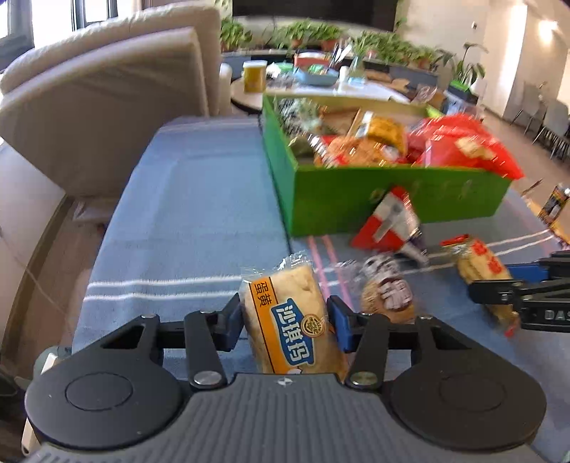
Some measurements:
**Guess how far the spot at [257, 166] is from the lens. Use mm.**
313 millimeters from the camera.

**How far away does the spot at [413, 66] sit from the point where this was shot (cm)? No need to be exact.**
I'd say 212 centimeters.

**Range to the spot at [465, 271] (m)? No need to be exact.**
Looks like 0.18 meters.

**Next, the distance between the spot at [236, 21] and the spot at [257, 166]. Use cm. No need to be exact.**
Straight line: 241 centimeters.

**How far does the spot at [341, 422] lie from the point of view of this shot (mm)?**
Its depth is about 45 millimeters.

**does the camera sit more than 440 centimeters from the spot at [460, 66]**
no

